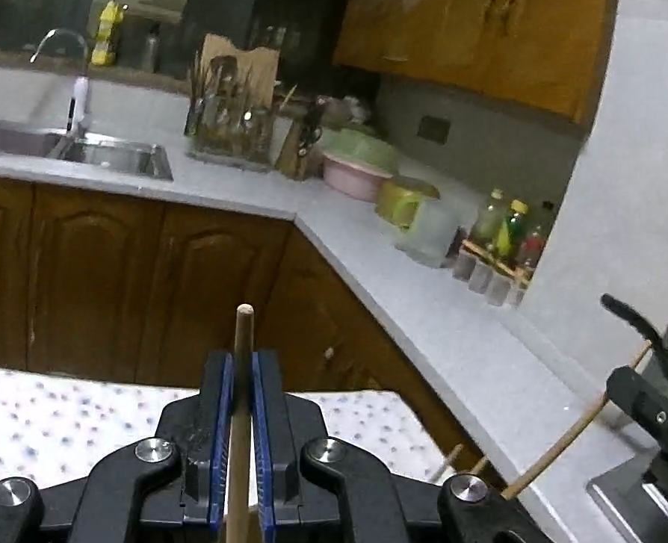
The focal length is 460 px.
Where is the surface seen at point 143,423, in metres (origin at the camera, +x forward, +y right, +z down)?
(0.475, -0.210, 0.177)

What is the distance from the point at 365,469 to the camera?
0.08 metres

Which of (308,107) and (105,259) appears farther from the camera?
(308,107)

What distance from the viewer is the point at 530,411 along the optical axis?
26.87 inches

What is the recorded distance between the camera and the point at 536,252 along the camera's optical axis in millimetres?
1090

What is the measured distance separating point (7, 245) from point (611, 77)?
1491 mm

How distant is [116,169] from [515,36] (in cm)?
110.5

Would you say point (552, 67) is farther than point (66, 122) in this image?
No

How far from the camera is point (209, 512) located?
0.225 ft

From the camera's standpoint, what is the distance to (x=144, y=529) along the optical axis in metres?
0.06

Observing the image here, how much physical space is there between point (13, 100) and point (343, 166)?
1222 millimetres

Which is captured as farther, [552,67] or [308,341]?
[308,341]

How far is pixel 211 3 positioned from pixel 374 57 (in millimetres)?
687

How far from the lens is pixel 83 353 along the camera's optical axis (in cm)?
122.7

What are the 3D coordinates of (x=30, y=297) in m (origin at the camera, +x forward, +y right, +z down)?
(1.079, -0.832, 0.084)

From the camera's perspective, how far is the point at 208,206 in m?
1.18

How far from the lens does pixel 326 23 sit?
1777 mm

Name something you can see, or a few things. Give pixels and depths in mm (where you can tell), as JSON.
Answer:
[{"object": "steel sink", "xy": [49, 143], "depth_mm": 1225}, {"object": "crowded utensil rack", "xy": [232, 113], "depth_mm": 1428}, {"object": "chopstick", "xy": [237, 472]}]
